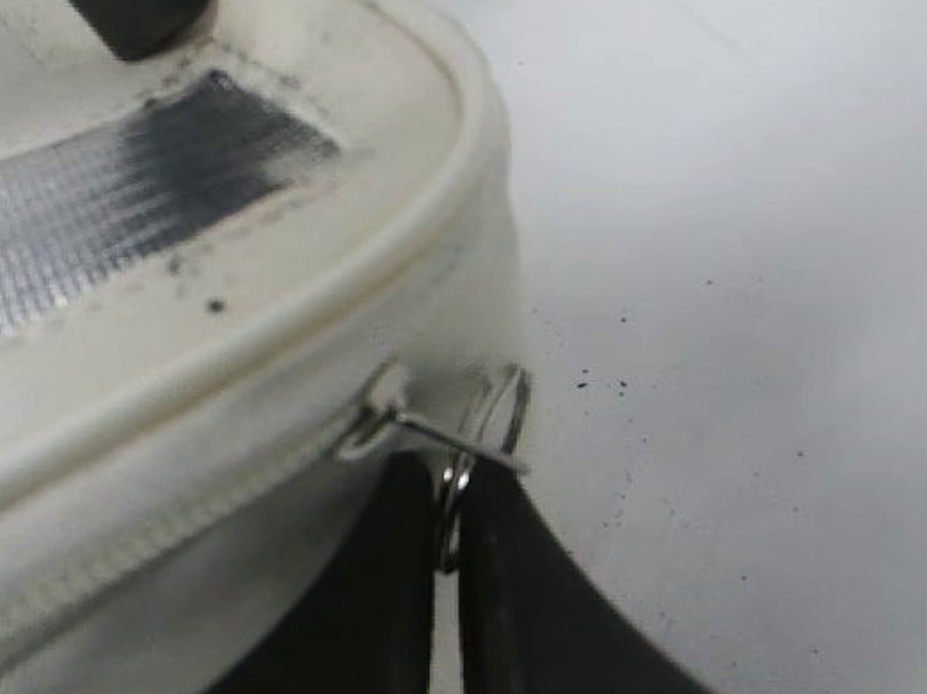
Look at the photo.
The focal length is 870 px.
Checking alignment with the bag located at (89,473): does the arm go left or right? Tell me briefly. To line up with the bag located at (89,473), the gripper must shift left.
